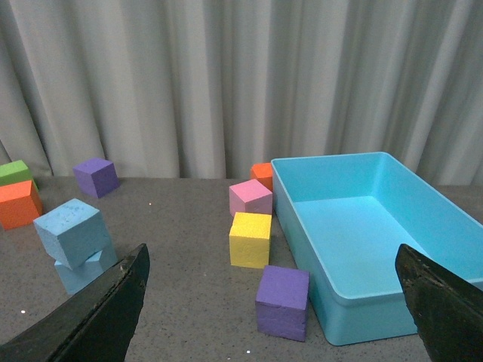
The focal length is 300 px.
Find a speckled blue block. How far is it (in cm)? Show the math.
Location: (72, 231)
Edges: (45, 248), (102, 218)
Size in pixels = √((102 − 45)² + (248 − 218)²) = 64 px
Actual size ≈ 8.1 cm
Depth = focal length × actual size / size in pixels = 300 × 8.1 / 64 = 38.0 cm
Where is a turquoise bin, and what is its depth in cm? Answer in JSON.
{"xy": [348, 209], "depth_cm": 59.7}
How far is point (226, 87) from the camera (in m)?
0.645
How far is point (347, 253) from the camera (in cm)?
49.0
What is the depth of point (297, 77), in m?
0.654
